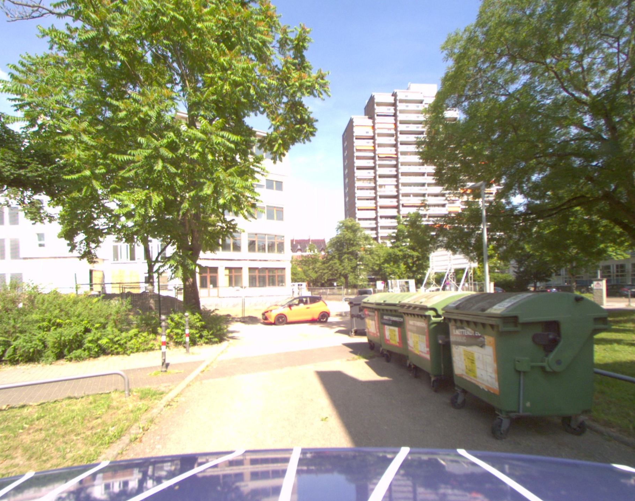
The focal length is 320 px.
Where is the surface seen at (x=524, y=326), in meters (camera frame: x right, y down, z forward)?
(1.87, 0.70, 2.98)

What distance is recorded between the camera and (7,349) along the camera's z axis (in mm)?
6522

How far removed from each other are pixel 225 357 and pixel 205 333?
1439 millimetres

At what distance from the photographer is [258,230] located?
1538 inches

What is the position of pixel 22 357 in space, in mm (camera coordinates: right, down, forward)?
(-6359, 2296, 6267)

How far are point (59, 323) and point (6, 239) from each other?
141ft

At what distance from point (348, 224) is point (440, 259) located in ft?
64.3

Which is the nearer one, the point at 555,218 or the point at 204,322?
the point at 204,322

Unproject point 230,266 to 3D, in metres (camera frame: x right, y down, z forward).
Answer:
(-10.18, 1.93, 36.50)

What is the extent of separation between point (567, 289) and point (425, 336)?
5982 cm

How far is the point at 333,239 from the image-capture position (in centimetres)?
5016

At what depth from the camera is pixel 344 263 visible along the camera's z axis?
5061 centimetres

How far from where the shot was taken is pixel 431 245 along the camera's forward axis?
1443 centimetres

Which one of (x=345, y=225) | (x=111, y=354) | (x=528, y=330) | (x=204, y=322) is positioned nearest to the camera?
(x=528, y=330)

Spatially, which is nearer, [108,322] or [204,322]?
[108,322]

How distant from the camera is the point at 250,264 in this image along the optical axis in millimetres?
38014

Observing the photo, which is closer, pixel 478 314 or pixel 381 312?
pixel 478 314

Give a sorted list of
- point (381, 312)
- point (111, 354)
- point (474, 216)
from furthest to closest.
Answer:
point (474, 216)
point (111, 354)
point (381, 312)

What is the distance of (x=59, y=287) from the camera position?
33635 millimetres

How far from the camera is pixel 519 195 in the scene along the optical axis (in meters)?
12.0

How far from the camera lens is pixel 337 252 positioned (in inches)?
2013

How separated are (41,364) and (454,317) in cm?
848

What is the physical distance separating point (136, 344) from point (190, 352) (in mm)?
1464
